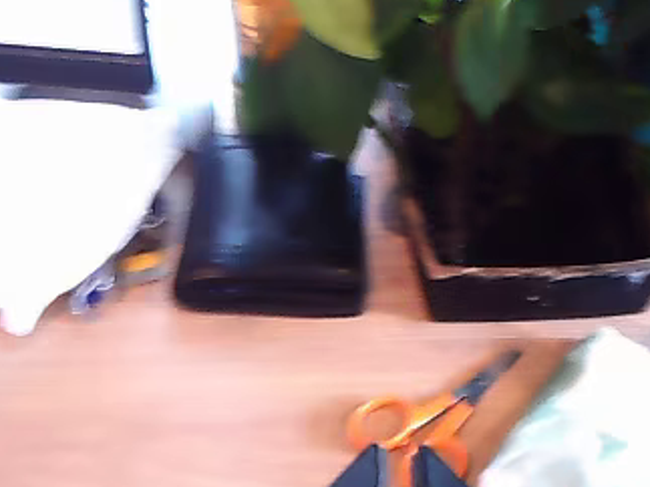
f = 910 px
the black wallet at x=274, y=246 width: 86 mm
